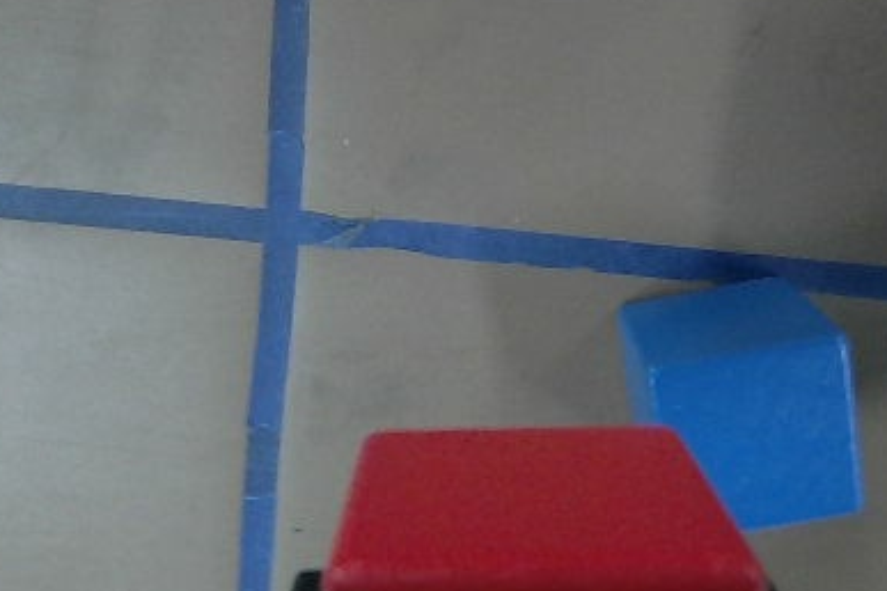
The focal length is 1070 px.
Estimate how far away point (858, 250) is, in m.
0.302
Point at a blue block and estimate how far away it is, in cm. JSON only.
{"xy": [741, 367], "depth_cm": 25.8}
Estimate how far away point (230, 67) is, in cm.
28.9
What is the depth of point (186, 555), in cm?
32.6
